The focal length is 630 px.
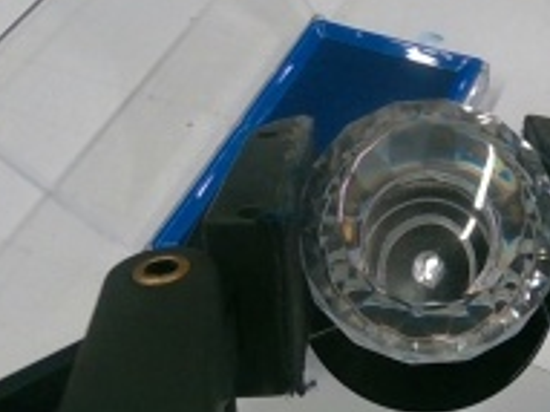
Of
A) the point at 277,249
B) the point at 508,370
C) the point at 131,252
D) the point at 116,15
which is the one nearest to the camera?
the point at 277,249

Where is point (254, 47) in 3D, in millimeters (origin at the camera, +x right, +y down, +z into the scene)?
(-9, -78, 316)

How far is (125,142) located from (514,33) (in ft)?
0.61

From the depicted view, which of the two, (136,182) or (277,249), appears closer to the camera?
(277,249)

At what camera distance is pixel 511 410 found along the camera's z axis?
19.2 cm

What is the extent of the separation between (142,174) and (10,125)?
7.3cm

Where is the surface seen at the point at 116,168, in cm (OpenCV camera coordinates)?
(-6.9, -1.7, 29.8)

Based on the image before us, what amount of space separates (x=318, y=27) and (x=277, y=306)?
0.23m

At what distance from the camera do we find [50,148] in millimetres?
250

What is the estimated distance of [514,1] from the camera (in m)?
0.29

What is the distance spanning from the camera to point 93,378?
65mm

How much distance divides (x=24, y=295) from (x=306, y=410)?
0.13 meters

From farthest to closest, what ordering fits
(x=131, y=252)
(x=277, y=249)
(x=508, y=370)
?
(x=131, y=252)
(x=508, y=370)
(x=277, y=249)

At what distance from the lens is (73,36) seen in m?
0.24

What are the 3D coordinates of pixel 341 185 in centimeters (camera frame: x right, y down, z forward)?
(1.0, -0.3, 9.6)

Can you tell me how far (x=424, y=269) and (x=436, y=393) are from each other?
0.03 metres

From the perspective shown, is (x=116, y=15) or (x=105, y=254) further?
(x=105, y=254)

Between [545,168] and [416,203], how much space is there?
0.02m

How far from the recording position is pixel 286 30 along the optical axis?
0.32m

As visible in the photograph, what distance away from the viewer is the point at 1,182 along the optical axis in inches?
12.29

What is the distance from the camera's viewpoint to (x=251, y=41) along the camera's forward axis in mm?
319

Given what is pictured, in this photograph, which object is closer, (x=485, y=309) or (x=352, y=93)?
(x=485, y=309)

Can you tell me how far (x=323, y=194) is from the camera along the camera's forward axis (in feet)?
0.32
